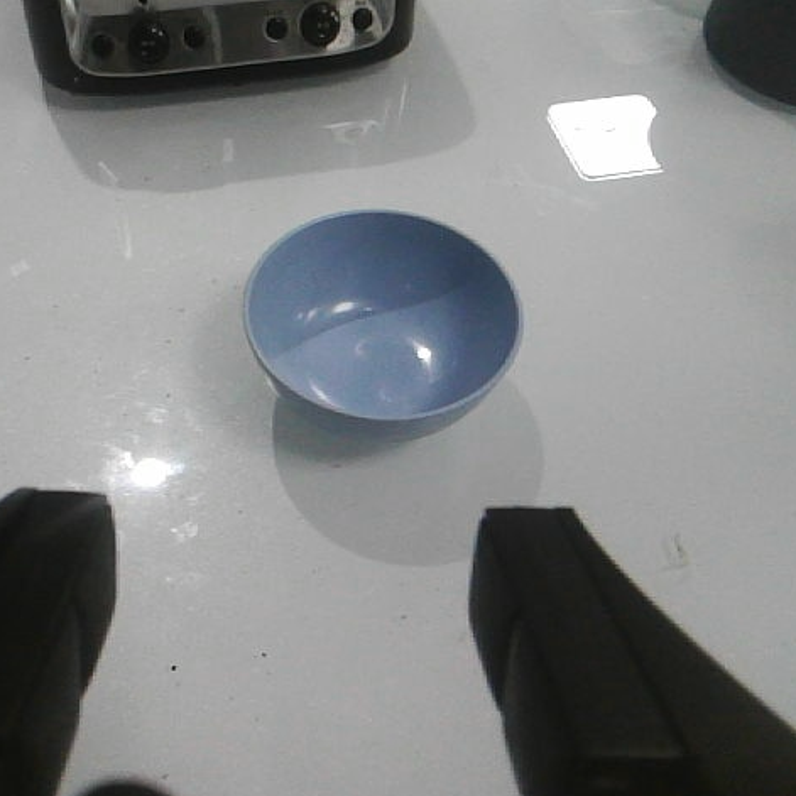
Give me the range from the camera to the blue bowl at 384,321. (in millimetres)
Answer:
Its depth is about 458 millimetres.
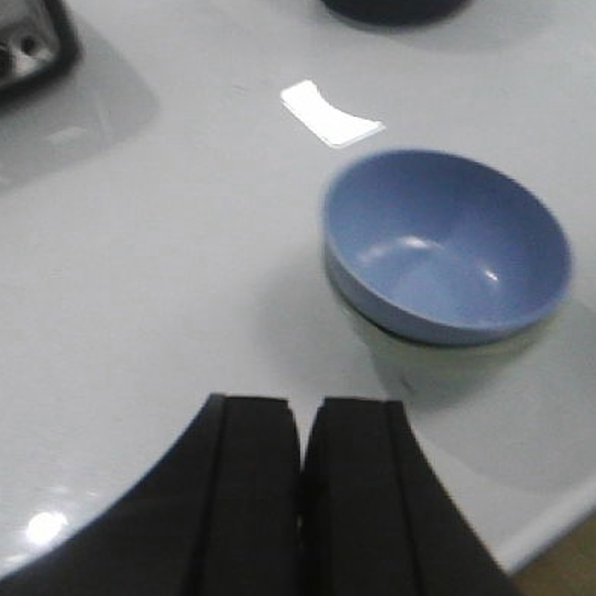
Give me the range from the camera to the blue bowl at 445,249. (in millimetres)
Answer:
Its depth is about 451 millimetres.
